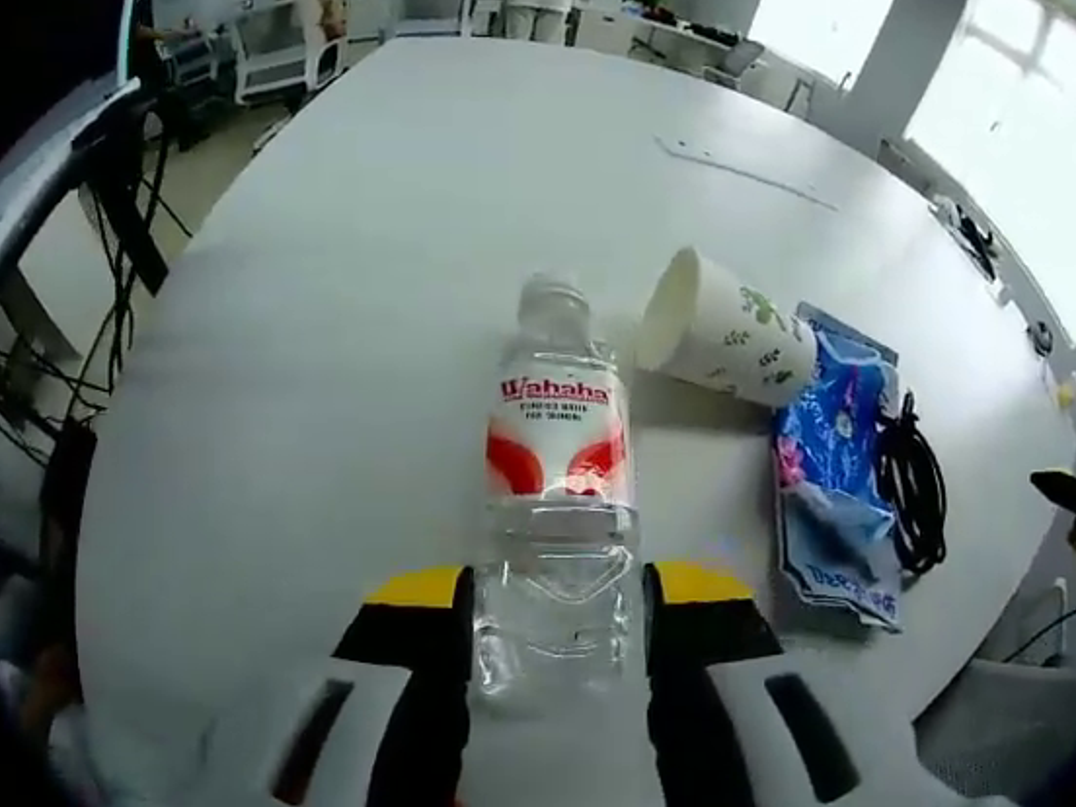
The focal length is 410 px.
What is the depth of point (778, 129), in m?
0.65
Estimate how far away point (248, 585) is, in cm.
12.2
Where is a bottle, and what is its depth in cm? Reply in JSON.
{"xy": [548, 379], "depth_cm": 13.3}
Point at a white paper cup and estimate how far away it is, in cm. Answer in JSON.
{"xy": [712, 332], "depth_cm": 16.7}
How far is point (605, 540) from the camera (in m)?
0.11
